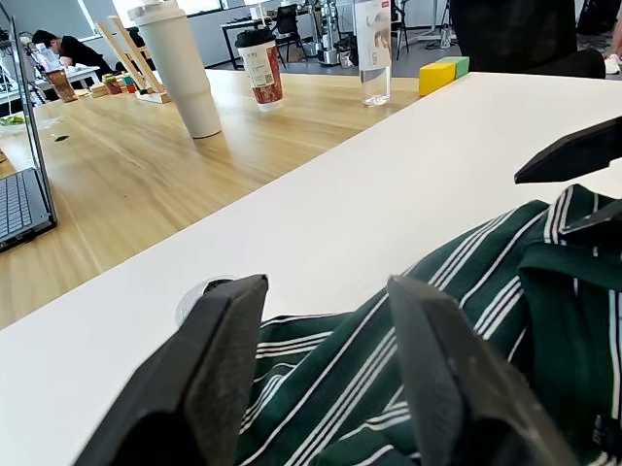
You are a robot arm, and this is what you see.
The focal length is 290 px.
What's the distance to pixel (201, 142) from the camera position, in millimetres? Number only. 541
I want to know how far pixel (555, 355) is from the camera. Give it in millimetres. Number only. 130
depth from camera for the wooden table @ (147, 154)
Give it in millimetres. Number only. 535
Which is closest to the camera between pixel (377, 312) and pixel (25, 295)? pixel (377, 312)
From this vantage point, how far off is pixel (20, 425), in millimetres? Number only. 185
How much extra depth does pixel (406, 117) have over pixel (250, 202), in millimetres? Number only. 107
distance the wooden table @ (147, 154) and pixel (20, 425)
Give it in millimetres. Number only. 470
